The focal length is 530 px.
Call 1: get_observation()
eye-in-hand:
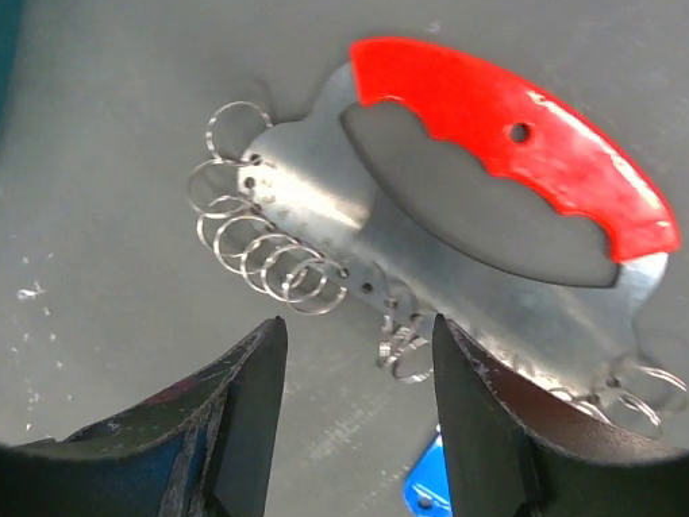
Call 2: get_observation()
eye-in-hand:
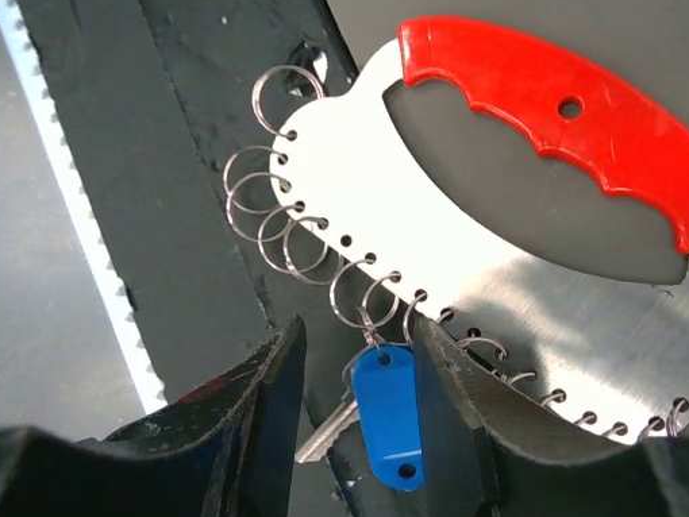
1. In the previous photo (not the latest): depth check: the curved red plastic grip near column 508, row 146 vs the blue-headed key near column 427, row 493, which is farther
the blue-headed key
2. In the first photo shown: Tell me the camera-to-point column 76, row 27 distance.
approximately 7.8in
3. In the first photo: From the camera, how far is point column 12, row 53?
approximately 8.0in
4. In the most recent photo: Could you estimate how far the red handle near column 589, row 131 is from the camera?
approximately 5.7in
